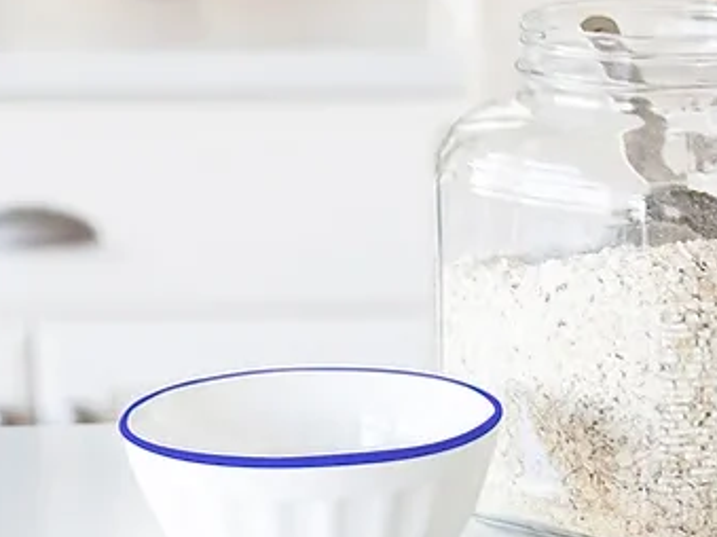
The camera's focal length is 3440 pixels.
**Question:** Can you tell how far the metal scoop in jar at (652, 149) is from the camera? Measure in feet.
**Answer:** 4.6

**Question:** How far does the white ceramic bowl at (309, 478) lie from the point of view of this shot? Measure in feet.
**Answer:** 4.3

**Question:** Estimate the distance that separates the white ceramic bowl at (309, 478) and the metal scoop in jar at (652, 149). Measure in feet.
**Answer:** 0.7

